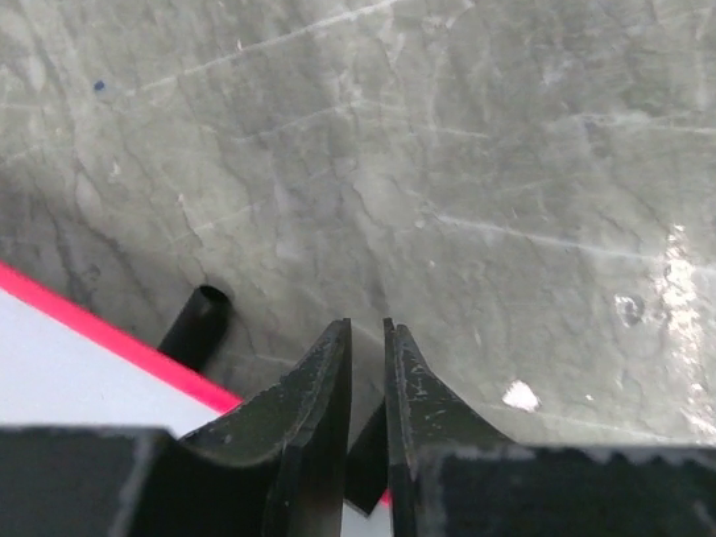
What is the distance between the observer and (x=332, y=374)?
10.4 centimetres

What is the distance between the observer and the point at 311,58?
158 mm

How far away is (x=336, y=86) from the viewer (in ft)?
0.518

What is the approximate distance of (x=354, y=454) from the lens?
17.1 cm

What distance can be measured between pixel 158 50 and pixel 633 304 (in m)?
0.152

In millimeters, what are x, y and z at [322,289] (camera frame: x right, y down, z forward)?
(-10, 6, 170)

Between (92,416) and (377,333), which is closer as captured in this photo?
(92,416)

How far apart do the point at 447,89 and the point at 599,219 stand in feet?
0.179

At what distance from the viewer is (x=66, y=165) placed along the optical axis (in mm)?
177

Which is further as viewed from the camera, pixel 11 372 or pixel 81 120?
pixel 81 120

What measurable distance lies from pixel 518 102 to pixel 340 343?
0.081 meters

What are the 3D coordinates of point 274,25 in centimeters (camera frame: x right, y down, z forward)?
(-2.3, -6.7, 15.8)

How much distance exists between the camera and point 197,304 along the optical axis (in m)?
0.170

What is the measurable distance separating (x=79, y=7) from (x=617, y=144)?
15.6 cm

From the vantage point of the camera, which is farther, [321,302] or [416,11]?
[321,302]

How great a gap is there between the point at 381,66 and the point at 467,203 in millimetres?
44

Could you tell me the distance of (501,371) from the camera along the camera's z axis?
0.165 m

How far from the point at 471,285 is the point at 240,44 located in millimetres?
94

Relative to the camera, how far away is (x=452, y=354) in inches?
6.56

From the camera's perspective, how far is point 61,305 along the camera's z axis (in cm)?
15.0

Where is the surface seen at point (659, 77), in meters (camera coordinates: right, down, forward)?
(0.079, -0.050, 0.143)
